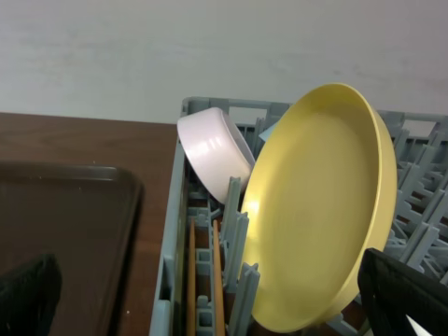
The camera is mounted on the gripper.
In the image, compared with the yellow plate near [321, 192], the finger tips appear lower.
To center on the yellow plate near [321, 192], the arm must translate right.
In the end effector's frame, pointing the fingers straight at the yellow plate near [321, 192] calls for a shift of 92 millimeters right and 46 millimeters down.
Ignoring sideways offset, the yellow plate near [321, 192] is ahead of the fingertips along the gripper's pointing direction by 137 millimeters.
